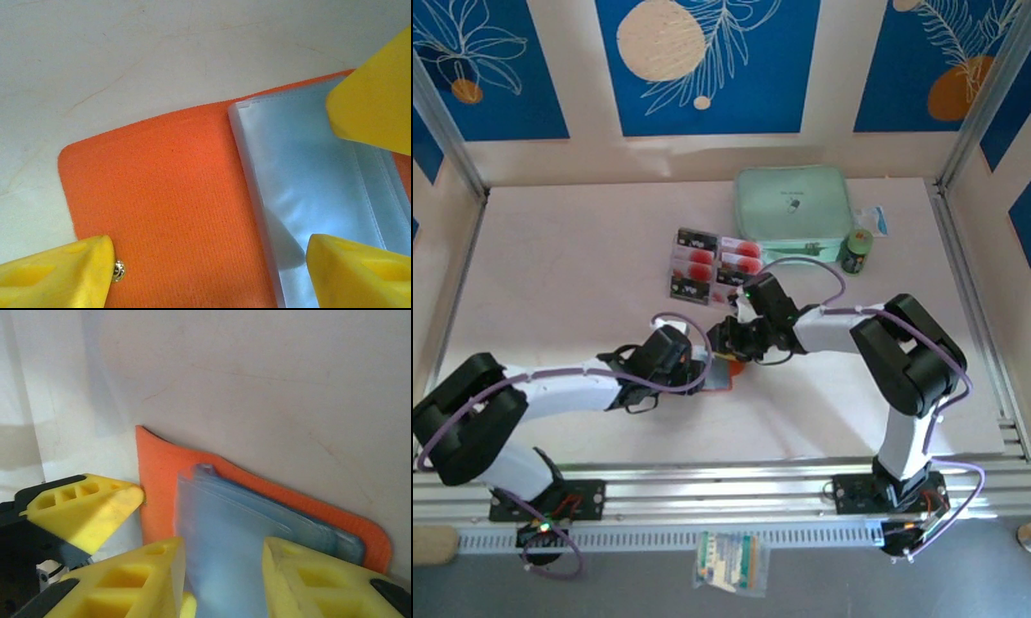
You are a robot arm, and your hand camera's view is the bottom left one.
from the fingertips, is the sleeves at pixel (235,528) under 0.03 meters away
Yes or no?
yes
